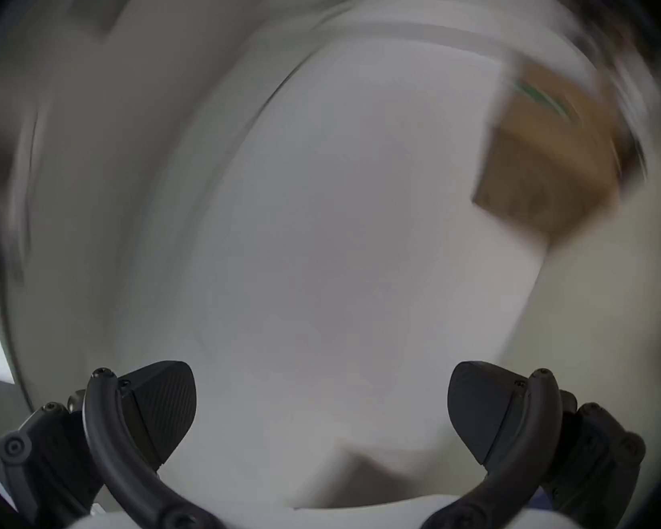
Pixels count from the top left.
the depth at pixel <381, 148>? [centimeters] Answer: 117.3
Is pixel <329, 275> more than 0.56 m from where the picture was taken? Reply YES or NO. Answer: YES
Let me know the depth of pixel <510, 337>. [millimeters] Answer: 827
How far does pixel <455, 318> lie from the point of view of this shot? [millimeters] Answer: 992
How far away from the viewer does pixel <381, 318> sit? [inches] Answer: 45.5
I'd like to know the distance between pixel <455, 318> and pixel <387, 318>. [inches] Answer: 13.8
